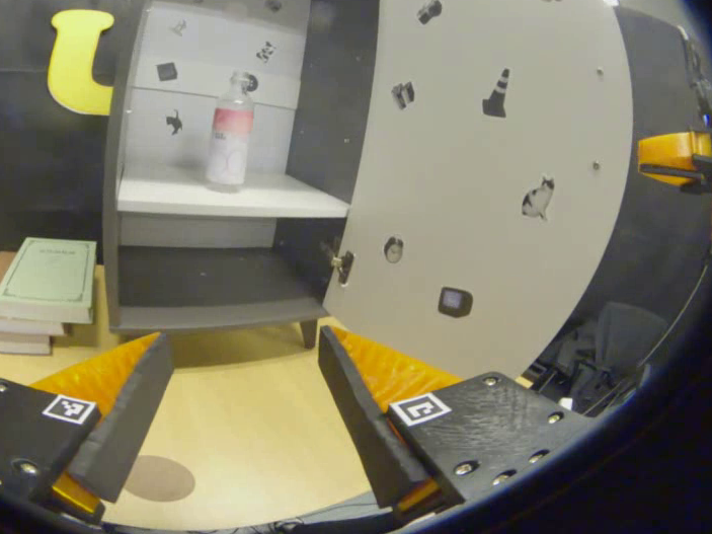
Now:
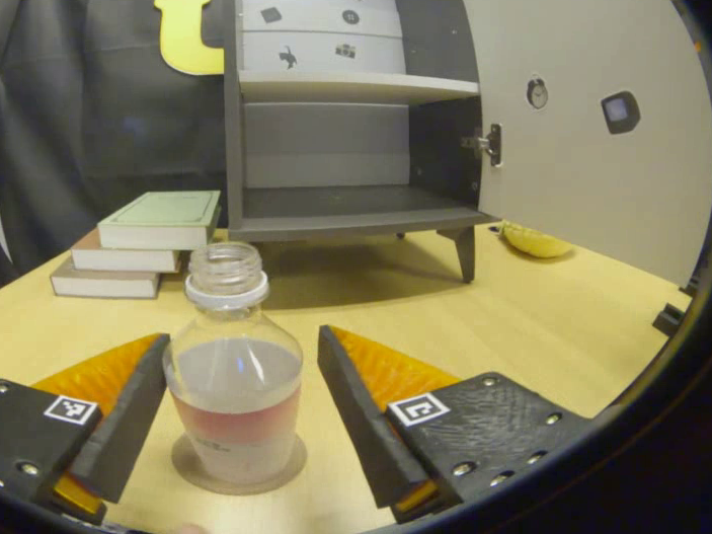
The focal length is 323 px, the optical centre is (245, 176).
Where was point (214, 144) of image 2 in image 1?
[90, 187]
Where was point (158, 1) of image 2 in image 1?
[56, 18]
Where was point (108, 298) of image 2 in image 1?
[14, 357]
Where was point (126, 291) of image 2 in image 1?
[25, 349]
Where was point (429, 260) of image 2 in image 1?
[280, 328]
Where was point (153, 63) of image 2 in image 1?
[38, 93]
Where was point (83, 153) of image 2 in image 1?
out of view
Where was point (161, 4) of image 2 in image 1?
[58, 23]
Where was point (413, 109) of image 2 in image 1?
hidden
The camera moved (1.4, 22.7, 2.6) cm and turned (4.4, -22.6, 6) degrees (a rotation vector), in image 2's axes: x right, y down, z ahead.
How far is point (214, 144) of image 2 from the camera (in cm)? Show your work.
Match in image 1: (90, 187)
Lens distortion: too large to triangulate
Depth ≈ 88.0 cm
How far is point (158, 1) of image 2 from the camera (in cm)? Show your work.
Match in image 1: (56, 18)
Lens distortion: too large to triangulate
Depth ≈ 85.9 cm
